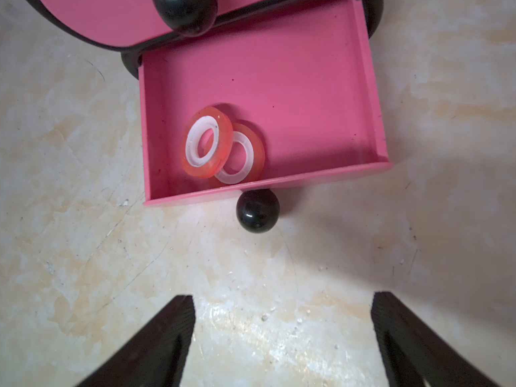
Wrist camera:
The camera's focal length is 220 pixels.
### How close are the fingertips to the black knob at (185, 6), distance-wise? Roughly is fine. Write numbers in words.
Fourteen centimetres

